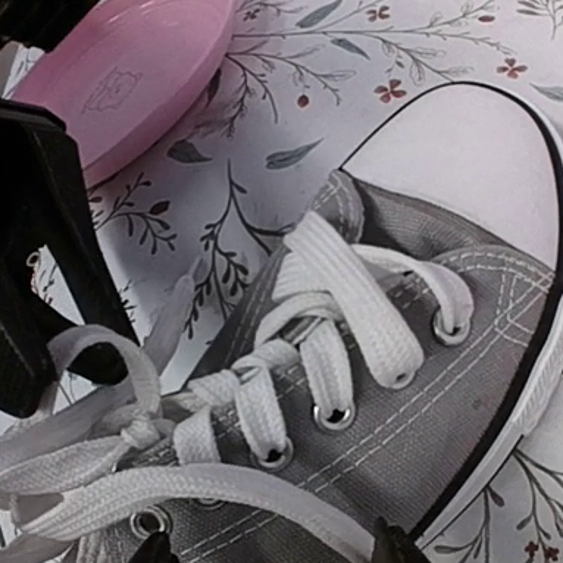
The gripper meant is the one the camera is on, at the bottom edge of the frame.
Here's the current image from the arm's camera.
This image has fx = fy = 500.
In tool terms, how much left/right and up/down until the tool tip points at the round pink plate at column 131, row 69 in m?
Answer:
left: 0.091 metres / up: 0.094 metres
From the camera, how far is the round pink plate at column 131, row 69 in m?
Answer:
~0.299 metres
